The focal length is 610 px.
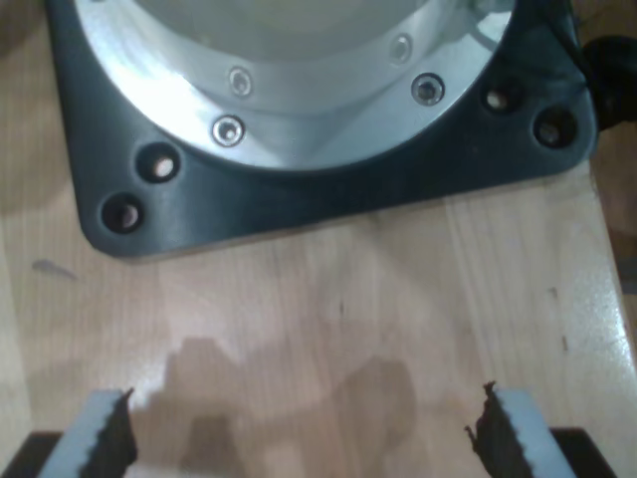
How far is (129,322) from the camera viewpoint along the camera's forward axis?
0.568 ft

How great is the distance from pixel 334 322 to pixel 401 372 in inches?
0.91

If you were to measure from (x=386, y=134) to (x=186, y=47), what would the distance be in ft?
0.18

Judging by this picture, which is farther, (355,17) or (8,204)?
(8,204)

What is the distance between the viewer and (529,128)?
0.17 m

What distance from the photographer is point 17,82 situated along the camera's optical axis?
18.0 cm

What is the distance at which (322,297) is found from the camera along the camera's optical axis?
17.2 centimetres

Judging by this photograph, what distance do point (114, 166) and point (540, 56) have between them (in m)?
0.12

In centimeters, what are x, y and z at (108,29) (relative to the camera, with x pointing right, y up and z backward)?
(-5.6, 5.7, -16.2)

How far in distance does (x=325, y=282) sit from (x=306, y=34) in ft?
0.22

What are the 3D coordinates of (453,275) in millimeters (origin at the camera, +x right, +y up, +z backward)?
(38, -9, -171)

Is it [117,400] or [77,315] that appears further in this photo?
[77,315]

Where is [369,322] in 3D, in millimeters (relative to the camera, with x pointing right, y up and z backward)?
(14, -22, -171)

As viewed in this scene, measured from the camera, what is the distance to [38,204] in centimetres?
17.7

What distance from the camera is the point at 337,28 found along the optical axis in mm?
149

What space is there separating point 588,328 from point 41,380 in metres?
0.15

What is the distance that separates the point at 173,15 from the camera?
151mm

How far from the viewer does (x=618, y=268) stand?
174 mm

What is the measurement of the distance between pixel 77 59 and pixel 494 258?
0.427 ft

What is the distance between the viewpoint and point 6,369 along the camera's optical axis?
0.17 m

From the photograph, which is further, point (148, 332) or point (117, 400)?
point (148, 332)
